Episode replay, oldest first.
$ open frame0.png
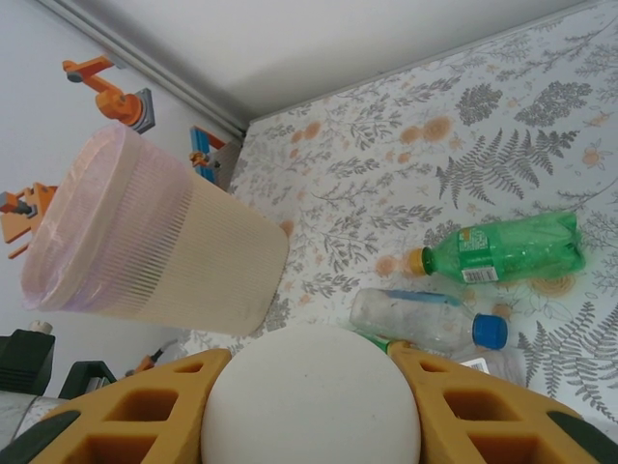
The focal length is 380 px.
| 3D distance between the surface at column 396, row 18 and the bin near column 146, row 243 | 49.1 cm |
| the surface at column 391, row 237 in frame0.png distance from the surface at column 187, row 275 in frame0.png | 27.4 cm |
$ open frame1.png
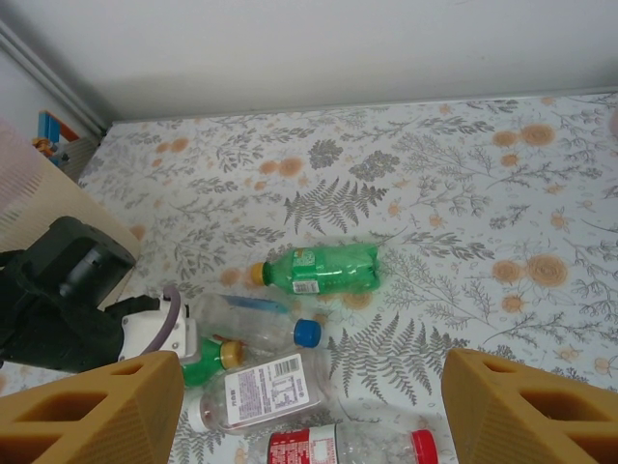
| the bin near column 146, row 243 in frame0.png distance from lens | 44.7 cm |
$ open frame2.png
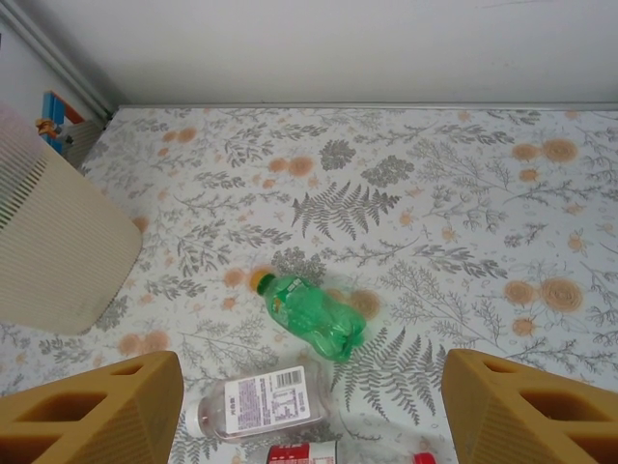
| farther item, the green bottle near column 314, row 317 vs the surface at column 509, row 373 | the green bottle near column 314, row 317 |
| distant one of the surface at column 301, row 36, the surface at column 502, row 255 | the surface at column 301, row 36 |
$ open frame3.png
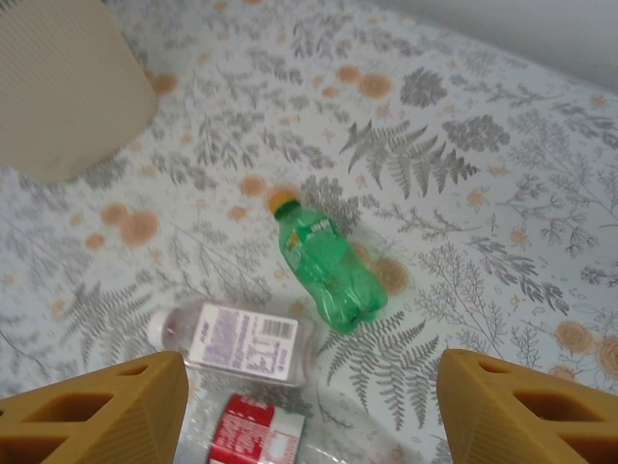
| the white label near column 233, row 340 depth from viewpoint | 34.3 cm |
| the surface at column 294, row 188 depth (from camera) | 44.3 cm |
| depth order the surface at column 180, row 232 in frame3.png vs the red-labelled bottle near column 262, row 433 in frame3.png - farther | the surface at column 180, row 232 in frame3.png |
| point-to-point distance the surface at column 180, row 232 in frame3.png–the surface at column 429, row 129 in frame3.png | 31.7 cm |
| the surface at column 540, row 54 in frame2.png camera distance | 51.9 cm |
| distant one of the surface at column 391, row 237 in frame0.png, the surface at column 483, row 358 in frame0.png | the surface at column 391, row 237 in frame0.png |
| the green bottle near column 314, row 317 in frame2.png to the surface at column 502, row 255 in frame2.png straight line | 23.5 cm |
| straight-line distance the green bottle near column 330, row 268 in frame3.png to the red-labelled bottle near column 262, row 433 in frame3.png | 14.4 cm |
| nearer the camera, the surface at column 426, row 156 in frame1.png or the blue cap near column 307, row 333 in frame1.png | the blue cap near column 307, row 333 in frame1.png |
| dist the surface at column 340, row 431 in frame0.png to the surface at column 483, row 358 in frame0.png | 32.8 cm |
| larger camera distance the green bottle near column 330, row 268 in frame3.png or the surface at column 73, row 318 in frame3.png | the surface at column 73, row 318 in frame3.png |
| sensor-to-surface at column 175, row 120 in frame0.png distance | 84.4 cm |
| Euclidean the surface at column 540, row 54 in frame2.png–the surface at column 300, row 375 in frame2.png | 52.9 cm |
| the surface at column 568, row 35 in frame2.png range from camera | 49.0 cm |
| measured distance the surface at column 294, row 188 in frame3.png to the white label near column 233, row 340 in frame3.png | 18.7 cm |
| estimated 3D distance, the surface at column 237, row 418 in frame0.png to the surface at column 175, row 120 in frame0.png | 87.6 cm |
